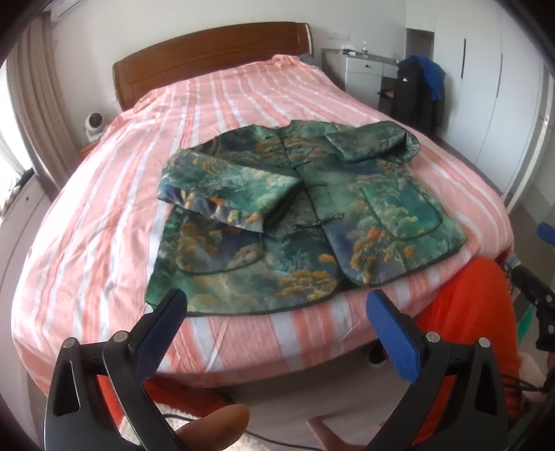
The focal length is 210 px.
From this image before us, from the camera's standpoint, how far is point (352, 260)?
0.938 feet

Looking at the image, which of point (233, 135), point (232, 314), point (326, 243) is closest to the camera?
point (232, 314)

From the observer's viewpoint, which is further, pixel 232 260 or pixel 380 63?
pixel 380 63

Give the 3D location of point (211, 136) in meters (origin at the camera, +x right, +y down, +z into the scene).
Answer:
(-0.235, -0.346, 0.704)

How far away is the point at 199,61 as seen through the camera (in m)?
1.34

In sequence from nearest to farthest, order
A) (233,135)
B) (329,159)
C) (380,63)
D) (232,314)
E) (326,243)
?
(232,314) < (326,243) < (329,159) < (233,135) < (380,63)

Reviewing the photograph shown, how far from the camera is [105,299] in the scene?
0.949 feet

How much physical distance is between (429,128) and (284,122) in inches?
64.32

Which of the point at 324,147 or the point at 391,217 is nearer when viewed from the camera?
the point at 391,217

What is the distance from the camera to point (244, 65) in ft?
4.80

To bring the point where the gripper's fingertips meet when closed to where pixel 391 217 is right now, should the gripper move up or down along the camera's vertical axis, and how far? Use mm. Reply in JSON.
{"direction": "up", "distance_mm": 59}

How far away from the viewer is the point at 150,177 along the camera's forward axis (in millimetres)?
546

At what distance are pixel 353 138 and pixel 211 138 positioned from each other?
0.48 m

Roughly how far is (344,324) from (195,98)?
1.52 metres

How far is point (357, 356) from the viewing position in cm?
65.3

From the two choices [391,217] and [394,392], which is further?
[394,392]

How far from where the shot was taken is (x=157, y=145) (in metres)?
0.71

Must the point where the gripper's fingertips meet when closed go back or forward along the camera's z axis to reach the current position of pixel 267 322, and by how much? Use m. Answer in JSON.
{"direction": "forward", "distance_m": 0.143}

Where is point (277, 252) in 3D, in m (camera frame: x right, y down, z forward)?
(0.003, 0.032, 0.315)

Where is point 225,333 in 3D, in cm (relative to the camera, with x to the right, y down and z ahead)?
(-7.0, 14.3, 26.7)

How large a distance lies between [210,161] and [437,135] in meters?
2.48

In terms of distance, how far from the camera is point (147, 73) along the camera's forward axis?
1248 mm

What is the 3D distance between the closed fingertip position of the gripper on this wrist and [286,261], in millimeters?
174

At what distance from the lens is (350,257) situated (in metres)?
0.29

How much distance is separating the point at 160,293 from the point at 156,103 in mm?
1618

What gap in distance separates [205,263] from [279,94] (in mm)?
1170

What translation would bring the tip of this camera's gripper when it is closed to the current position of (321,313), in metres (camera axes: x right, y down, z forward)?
(0.064, 0.081, 0.148)
